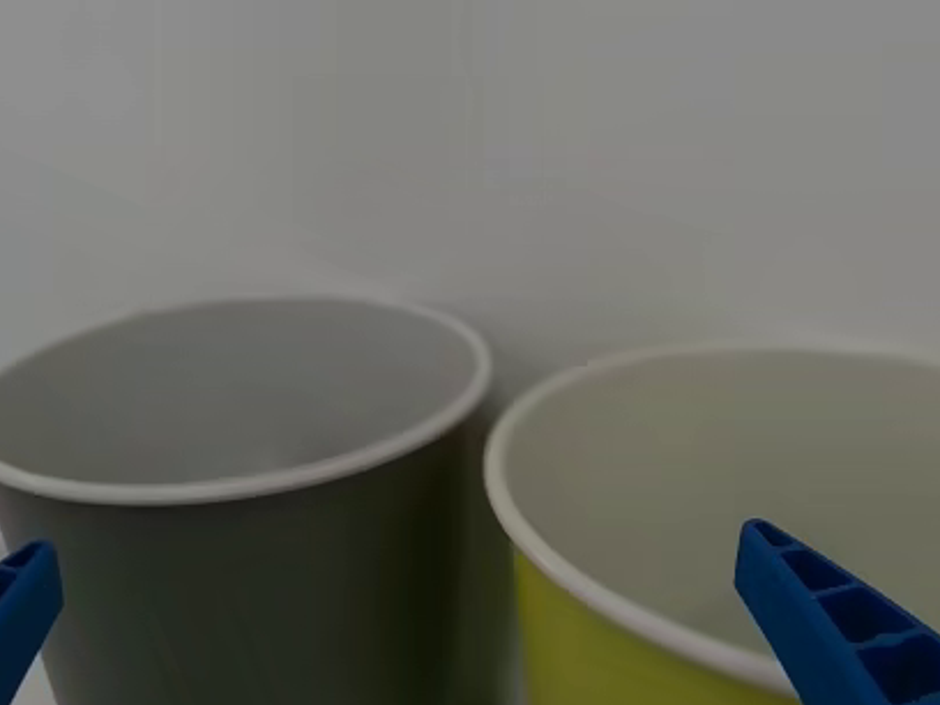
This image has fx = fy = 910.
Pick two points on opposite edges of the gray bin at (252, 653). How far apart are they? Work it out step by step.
Actual size ≈ 15.7 cm
Edge pixels: (59, 696), (456, 554)
Apparent size = sqrt((456 - 59)^2 + (696 - 554)^2) = 422 px
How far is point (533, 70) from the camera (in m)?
0.364
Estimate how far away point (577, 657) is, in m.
0.228
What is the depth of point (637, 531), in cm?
34.1
